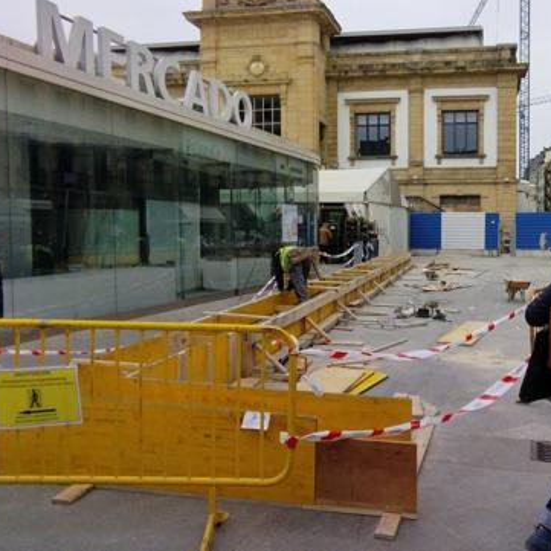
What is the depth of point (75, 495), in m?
4.398
